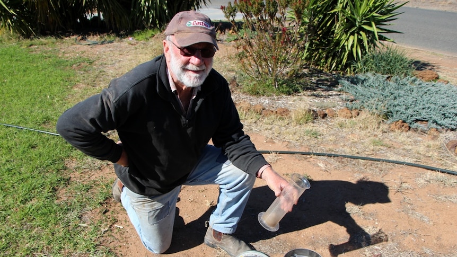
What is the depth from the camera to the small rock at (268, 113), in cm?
473.8
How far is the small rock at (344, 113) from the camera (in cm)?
475.0
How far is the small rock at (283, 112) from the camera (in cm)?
472.3
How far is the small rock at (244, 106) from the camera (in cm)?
480.5
